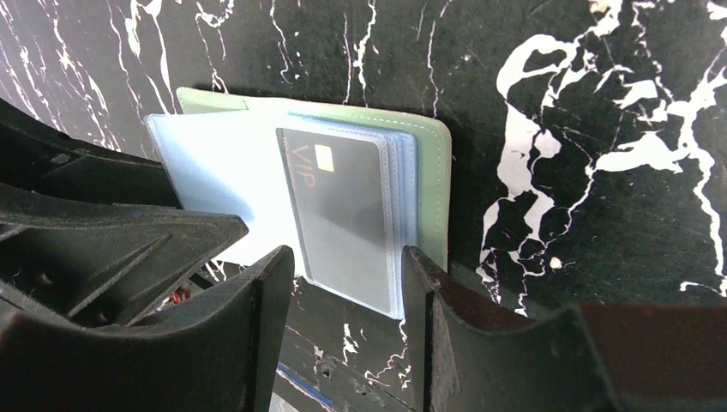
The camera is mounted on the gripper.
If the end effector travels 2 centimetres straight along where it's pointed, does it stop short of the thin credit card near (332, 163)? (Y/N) Y.
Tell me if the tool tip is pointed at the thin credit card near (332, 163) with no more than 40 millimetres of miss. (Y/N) Y.
